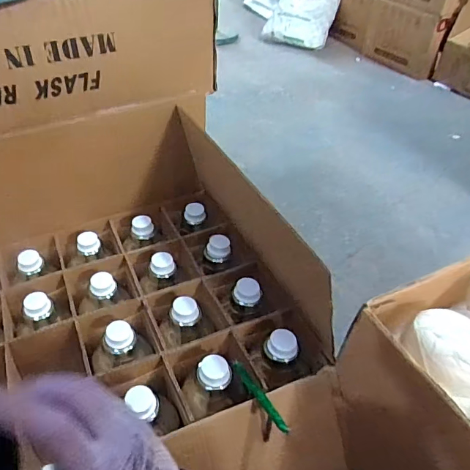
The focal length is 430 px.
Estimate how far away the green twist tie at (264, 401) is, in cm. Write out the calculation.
Edge pixels: (233, 361), (288, 433)
Actual size ≈ 12.5 cm
Size in pixels = √((288 − 233)² + (433 − 361)²) = 91 px
Depth = focal length × actual size / size in pixels = 430 × 12.5 / 91 = 59.1 cm
